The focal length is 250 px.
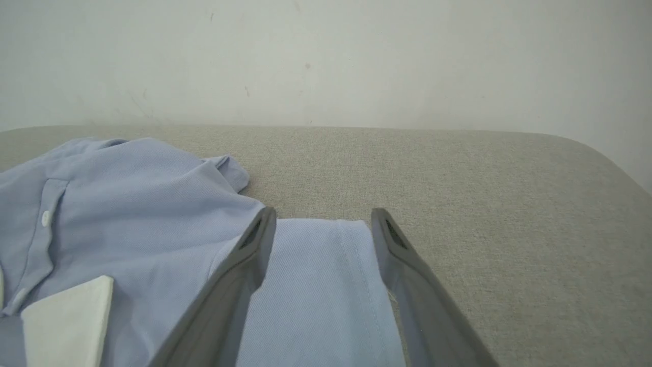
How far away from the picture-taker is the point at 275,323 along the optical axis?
0.160m

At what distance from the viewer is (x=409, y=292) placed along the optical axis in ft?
0.238

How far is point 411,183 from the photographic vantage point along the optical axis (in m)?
0.253

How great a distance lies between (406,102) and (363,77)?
89 mm

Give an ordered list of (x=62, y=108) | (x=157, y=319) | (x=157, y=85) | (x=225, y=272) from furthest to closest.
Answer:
(x=62, y=108) > (x=157, y=85) > (x=157, y=319) > (x=225, y=272)

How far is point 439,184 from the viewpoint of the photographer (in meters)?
0.253

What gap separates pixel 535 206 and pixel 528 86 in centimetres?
28.9

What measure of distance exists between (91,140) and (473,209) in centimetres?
36.2

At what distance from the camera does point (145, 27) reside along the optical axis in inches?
16.40

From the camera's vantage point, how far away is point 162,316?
0.167 metres

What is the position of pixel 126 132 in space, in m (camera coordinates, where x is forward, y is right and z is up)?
(0.371, -0.301, 0.106)

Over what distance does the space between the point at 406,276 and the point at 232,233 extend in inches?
6.50

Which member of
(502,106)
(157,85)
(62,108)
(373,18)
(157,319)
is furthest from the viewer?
(62,108)

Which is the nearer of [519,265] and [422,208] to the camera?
[519,265]

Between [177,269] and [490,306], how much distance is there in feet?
0.730

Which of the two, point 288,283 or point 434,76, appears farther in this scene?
point 434,76

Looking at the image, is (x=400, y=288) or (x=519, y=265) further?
(x=519, y=265)

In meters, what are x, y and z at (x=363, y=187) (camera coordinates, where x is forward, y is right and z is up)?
(0.251, 0.037, 0.015)

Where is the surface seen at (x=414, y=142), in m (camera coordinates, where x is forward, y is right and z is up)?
(0.321, 0.113, 0.077)

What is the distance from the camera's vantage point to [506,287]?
174 millimetres

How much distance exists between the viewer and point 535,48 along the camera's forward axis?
359 millimetres

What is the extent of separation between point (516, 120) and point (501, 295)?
0.404 meters

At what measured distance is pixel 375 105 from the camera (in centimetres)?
46.1
